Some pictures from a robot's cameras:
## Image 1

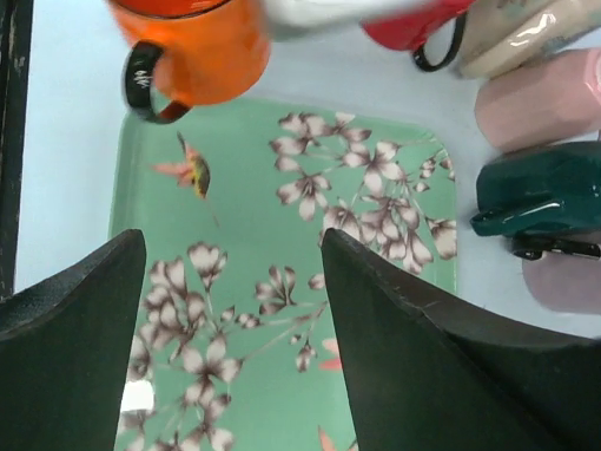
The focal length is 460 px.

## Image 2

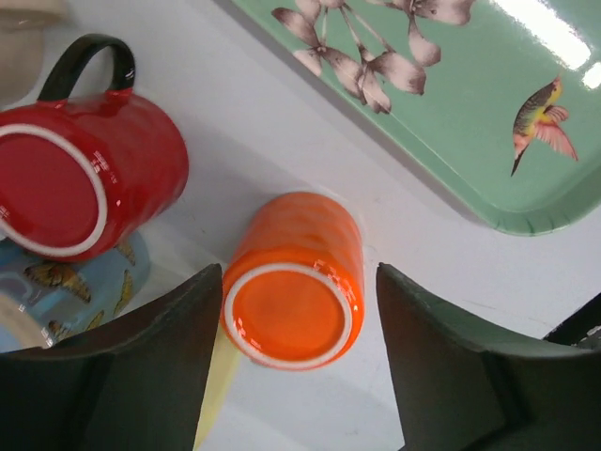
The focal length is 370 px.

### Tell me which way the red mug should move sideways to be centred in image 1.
Left.

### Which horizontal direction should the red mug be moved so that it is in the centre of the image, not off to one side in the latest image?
Right.

